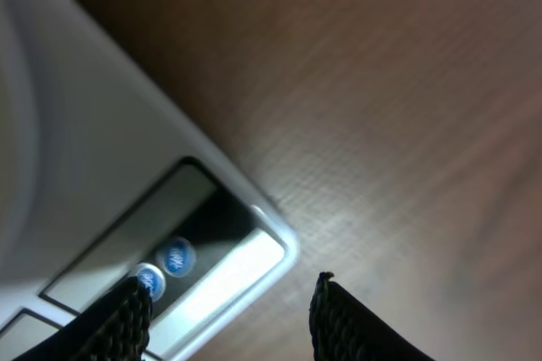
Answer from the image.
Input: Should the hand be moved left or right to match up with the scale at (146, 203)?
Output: left
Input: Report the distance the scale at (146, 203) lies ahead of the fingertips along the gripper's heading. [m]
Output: 0.018
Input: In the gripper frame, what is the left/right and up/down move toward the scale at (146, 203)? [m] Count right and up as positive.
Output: [-0.026, 0.022]
